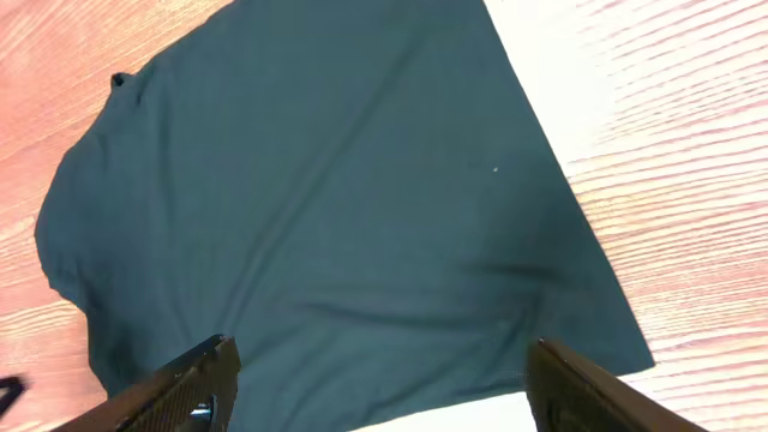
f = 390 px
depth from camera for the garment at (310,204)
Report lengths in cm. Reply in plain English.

The distance from the camera to the garment is 40 cm.

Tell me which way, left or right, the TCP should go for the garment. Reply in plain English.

To line up with the garment, the gripper must shift left.

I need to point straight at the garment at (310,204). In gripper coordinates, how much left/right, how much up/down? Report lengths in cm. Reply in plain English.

To line the gripper up with the garment at (310,204) in its own frame, it should move 7 cm to the left and 9 cm down.

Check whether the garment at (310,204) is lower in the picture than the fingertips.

No.

